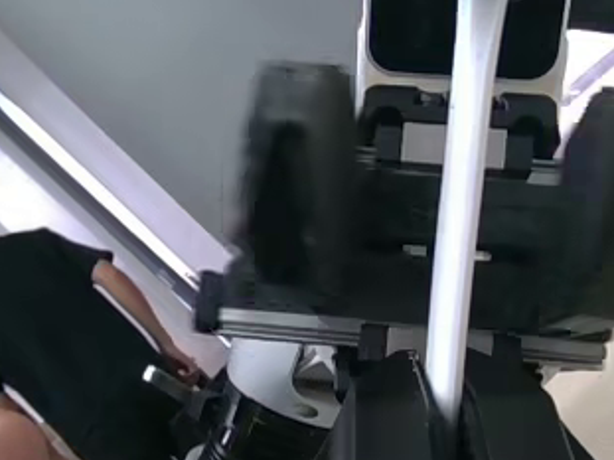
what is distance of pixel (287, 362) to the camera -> 9.9 in.
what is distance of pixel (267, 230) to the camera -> 4.9 in.
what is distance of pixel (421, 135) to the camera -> 6.0 in.
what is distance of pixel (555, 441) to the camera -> 2.7 in.
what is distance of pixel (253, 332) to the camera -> 5.8 in.
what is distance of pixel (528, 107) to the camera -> 6.3 in.
